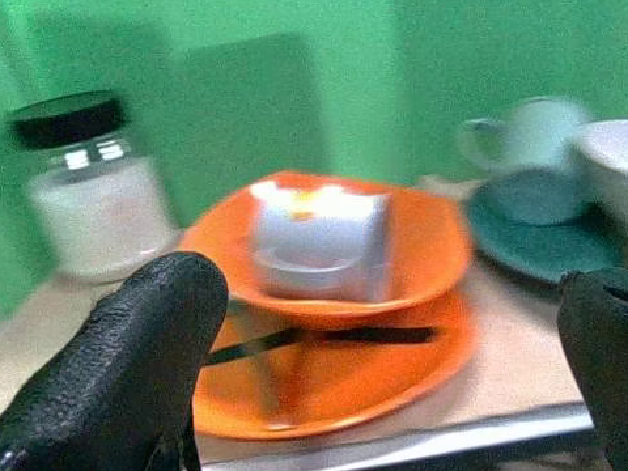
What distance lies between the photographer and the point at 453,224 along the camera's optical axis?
1.202 feet

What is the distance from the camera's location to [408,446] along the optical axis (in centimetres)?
26.8

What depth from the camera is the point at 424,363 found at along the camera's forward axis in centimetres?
30.4

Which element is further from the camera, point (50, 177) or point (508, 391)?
point (50, 177)

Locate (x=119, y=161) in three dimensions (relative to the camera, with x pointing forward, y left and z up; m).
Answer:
(0.458, 0.163, 0.062)

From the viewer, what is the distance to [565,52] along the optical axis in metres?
0.478

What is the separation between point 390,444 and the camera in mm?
270

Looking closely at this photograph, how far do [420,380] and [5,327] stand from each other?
13.16 inches

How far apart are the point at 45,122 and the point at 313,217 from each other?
233 millimetres

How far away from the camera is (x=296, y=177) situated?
42.8 cm

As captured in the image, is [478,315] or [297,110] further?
[297,110]

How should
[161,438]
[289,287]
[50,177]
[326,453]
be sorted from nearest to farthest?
1. [161,438]
2. [326,453]
3. [289,287]
4. [50,177]

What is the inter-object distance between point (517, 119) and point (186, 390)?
398mm

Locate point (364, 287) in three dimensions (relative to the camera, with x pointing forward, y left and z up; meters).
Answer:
(0.318, -0.031, -0.031)

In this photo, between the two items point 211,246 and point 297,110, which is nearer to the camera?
point 211,246

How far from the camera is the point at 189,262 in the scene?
0.286 feet

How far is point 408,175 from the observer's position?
53.3 cm

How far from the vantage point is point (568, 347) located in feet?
0.304

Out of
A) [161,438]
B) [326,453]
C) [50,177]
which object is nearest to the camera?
[161,438]

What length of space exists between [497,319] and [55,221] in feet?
1.183

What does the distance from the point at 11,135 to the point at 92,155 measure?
0.199 feet

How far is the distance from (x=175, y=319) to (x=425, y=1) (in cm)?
45.5

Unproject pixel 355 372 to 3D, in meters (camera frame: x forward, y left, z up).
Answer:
(0.313, -0.025, -0.081)
